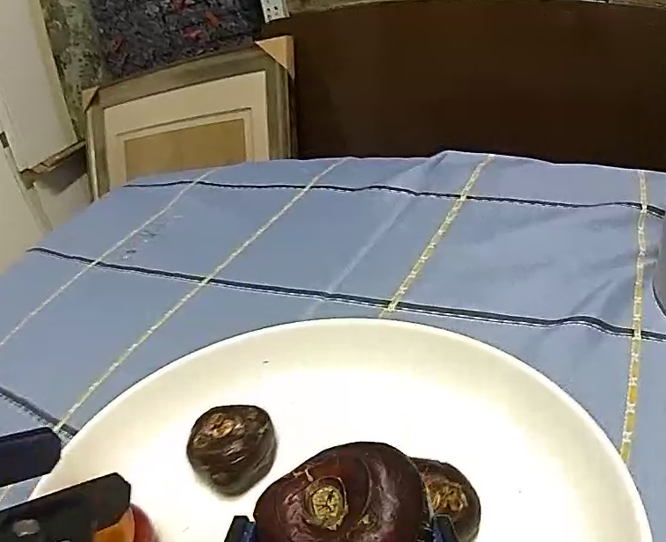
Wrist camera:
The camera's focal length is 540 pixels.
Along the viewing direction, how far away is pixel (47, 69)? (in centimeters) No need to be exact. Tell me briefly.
129 cm from the camera.
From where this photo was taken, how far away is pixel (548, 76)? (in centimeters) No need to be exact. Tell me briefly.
About 94 cm.
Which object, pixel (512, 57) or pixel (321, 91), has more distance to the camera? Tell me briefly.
The farther one is pixel (321, 91).
